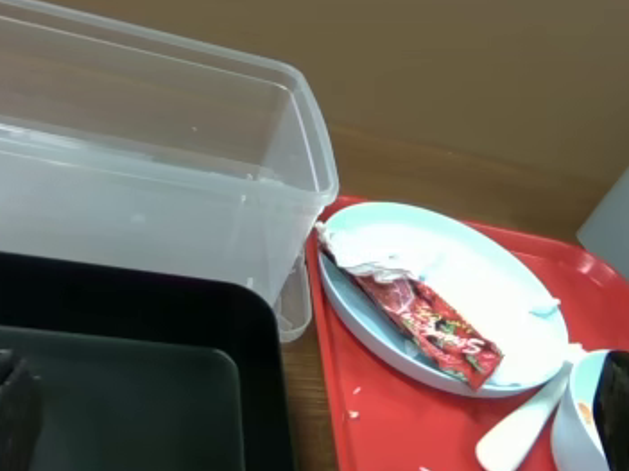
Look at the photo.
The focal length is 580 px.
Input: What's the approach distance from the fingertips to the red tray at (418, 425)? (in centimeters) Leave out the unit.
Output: 15.5
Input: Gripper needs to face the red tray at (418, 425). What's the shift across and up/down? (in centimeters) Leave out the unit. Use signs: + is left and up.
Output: -5.6, -19.1
